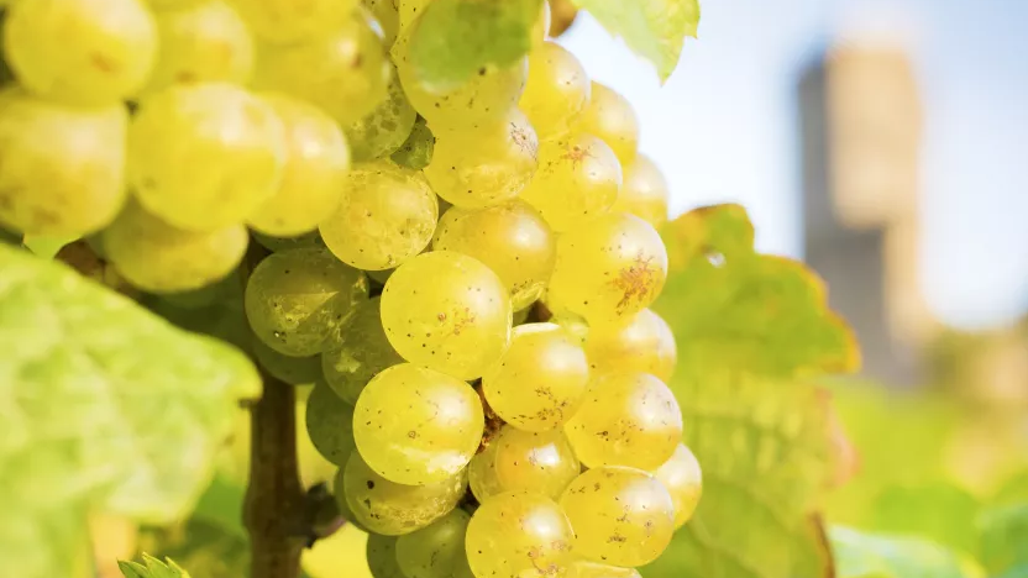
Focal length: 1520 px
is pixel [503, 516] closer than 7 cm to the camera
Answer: No
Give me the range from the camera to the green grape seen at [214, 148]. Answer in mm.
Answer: 145
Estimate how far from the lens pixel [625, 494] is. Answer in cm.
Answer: 18.7
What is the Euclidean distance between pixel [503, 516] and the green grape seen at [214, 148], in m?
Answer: 0.059
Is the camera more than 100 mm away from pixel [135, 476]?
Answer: Yes
